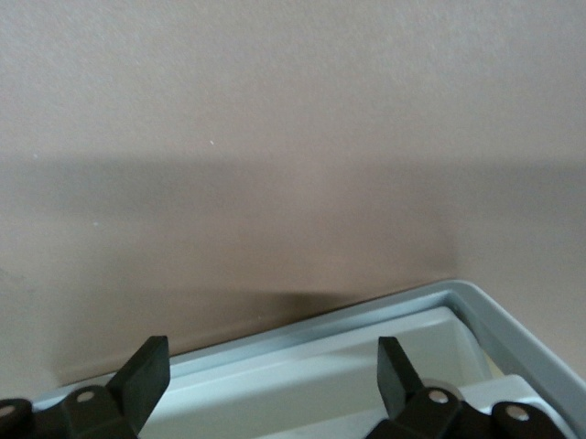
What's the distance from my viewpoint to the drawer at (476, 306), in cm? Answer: 17.8 cm
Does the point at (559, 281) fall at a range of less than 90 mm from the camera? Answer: Nope
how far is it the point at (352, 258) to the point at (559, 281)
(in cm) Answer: 12.3 cm
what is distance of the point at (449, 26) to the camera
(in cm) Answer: 16.5 cm
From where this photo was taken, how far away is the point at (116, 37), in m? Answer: 0.165 m
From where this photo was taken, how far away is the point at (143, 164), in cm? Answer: 18.4 cm
